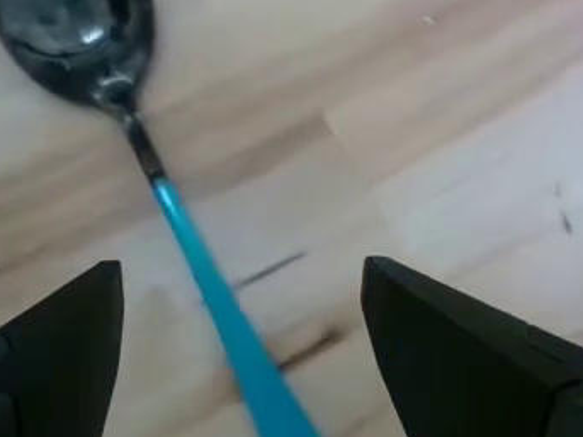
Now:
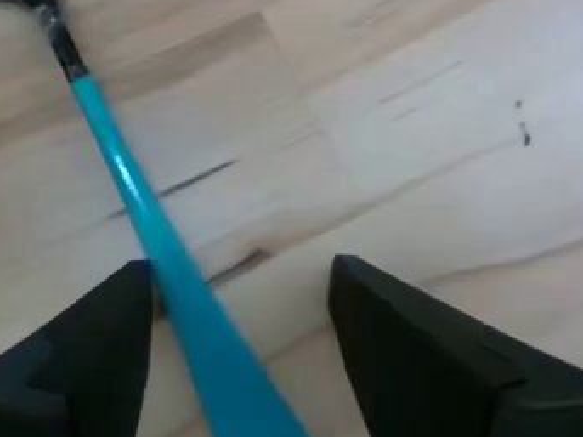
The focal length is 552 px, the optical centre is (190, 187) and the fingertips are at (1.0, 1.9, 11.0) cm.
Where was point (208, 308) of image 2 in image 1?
[272, 379]
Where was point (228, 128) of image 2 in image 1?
[296, 222]
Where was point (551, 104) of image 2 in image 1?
out of view
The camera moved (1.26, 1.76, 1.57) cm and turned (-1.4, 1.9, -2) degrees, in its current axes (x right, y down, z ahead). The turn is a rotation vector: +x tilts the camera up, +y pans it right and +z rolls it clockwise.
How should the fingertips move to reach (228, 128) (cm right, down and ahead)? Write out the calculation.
In image 1: (296, 222)
Lens distortion: small
Corrected for the turn = (296, 222) rotated by (1.4, -1.9, 2) degrees = (276, 212)
Disparity in y = 212 − 128 = 84 px
Pixels from centre = 212 − 187 = 25 px
Depth = (focal length × move down − pixels from centre × move ahead) / disparity = (552 × 1.76 − 25 × 1.57) / 84 = (971.52 − 39.25) / 84 = 932.27 / 84 = 11.1 cm
Right of the camera = (x − centre x) × depth / focal length = (228 − 190) × 11.1 / 552 = 0.8 cm
Down from the camera = (y − centre y) × depth / focal length = (128 − 187) × 11.1 / 552 = -1.2 cm
Offset = (right, down, depth) − fingertips = (0.8, -1.2, 11.1) − (1.0, 1.9, 11.0) = (-0.2, -3.1, 0.1) cm
Would the fingertips close on that exact spot? no
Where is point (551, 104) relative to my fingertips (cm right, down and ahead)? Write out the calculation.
In image 1: out of view, so can't triangulate
Depth by eye ≈ 10.8 cm
Right of the camera = (x − centre x) × depth / focal length = (551 − 190) × 10.8 / 552 = 7.1 cm
Down from the camera = (y − centre y) × depth / focal length = (104 − 187) × 10.8 / 552 = -1.6 cm
Offset = (right, down, depth) − fingertips = (7.1, -1.6, 10.8) − (1.0, 1.9, 11.0) = (6.1, -3.5, -0.2) cm
Would the fingertips close on that exact spot? no
